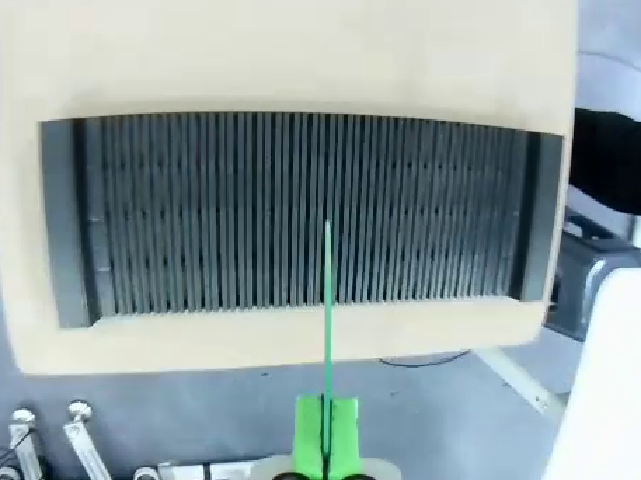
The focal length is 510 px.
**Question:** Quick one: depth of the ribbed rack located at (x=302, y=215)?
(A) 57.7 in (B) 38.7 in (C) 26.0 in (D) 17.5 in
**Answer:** (D) 17.5 in

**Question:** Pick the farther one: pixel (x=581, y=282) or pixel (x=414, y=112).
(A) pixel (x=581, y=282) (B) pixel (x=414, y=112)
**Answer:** (A) pixel (x=581, y=282)

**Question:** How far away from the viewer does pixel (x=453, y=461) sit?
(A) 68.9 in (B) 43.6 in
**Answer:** (A) 68.9 in

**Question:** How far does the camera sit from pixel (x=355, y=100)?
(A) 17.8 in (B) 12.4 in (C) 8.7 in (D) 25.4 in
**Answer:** (A) 17.8 in

